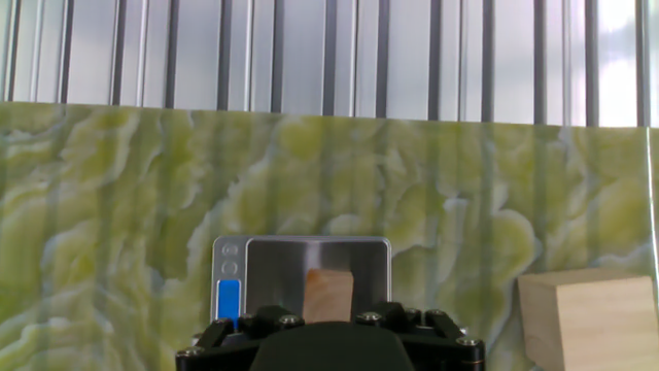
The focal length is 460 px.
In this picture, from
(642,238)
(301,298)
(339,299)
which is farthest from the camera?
(642,238)

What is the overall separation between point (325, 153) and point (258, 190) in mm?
57

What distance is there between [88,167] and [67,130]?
1.26 inches

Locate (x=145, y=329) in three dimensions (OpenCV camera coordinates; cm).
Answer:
(-13.6, 9.9, 33.8)

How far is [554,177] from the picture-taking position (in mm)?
351

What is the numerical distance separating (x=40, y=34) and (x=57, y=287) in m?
0.190

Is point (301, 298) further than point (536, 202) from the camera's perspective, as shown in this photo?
No

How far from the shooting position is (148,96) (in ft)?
1.153

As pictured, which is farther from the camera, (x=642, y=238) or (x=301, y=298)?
(x=642, y=238)

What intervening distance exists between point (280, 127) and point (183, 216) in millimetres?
98

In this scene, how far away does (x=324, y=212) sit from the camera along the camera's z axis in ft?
1.135

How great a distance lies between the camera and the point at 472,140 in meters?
0.352

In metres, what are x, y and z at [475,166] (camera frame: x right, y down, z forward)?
(0.107, -0.019, 0.350)

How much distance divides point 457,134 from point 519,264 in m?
0.107

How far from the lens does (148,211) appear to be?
344mm

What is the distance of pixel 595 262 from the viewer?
0.347 meters

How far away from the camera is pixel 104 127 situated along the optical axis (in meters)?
0.347

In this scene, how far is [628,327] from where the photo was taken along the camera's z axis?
0.287 metres

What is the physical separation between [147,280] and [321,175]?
0.148 metres

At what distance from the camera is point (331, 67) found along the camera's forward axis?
35.5 cm

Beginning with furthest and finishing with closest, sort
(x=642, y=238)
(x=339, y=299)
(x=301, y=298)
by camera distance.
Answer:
(x=642, y=238) > (x=301, y=298) > (x=339, y=299)

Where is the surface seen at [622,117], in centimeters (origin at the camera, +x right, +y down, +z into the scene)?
(22.0, -5.6, 35.6)
